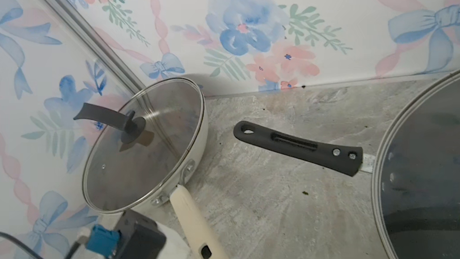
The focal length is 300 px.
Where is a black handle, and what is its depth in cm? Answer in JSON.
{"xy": [341, 159], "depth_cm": 36.2}
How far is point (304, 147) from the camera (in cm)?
39.0
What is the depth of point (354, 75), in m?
0.549
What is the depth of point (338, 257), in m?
0.384
